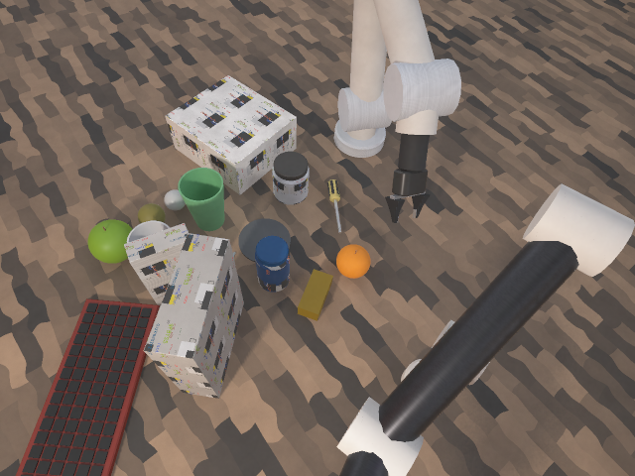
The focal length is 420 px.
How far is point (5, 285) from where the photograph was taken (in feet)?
2.54

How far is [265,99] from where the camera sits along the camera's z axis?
0.94 m

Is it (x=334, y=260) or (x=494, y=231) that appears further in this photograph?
(x=494, y=231)

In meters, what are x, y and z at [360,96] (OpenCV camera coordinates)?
(0.091, -0.298, 0.890)

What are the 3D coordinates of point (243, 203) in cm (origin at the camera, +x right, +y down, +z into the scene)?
(-15.8, -7.3, 90.2)

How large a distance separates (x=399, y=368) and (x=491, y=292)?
0.40 m

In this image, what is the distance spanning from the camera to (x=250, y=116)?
0.91m

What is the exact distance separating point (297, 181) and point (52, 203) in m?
0.51

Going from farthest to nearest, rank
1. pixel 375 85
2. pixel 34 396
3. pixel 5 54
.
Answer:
1. pixel 5 54
2. pixel 375 85
3. pixel 34 396

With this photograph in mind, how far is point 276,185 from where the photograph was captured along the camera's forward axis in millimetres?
867

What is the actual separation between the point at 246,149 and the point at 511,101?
0.75 metres

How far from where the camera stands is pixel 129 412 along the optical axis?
66.7 centimetres

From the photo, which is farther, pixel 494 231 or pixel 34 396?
pixel 494 231

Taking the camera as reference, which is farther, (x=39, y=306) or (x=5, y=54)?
(x=5, y=54)

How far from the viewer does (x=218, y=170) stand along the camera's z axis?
898 millimetres

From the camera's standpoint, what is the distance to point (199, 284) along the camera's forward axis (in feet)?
1.82

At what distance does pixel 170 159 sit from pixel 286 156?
0.29 meters

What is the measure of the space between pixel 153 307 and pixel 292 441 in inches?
13.05

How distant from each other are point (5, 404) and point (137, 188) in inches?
17.82

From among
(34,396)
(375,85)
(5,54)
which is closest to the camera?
(34,396)

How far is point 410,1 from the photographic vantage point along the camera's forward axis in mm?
692

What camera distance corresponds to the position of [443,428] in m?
0.68

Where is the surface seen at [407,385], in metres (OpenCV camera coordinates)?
(0.084, 0.138, 0.395)
